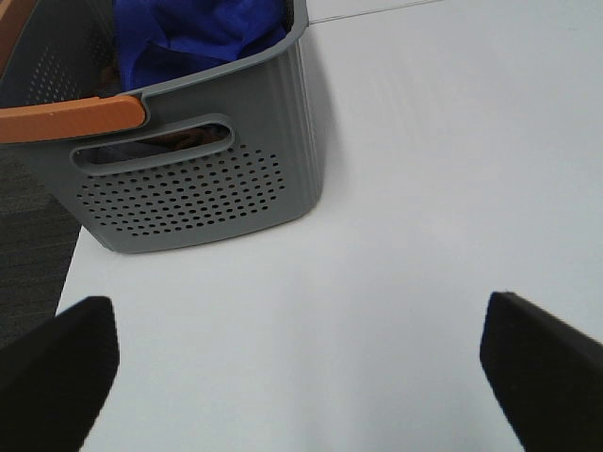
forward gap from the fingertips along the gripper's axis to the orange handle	21cm
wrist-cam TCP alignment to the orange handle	15cm to the left and 2cm up
